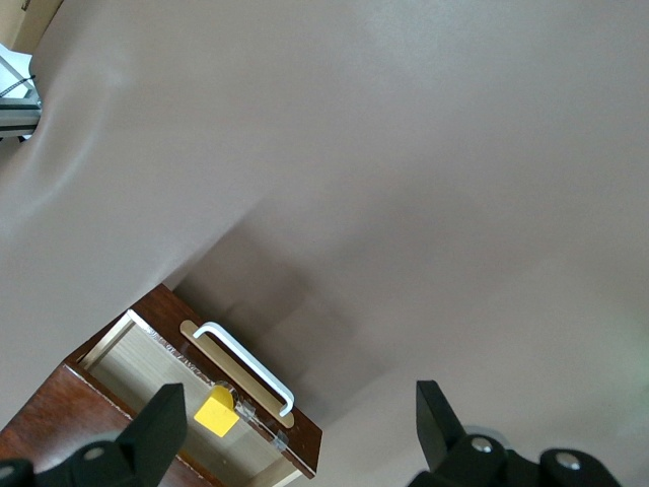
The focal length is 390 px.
Sideways direction to move the gripper toward the yellow block at (217,415)? Answer: left
Which horizontal direction in the frame should the gripper slide to get away from the handle? Answer: right
In the frame, which way do you look from the yellow block at (217,415) to find the handle: down or up? Answer: up
